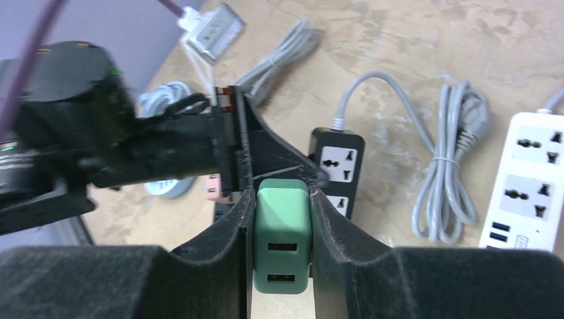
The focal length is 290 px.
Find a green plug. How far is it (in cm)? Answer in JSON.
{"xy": [282, 222], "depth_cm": 12.1}
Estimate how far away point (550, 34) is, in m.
0.31
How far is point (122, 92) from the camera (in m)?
0.19
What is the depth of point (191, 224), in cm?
47.3
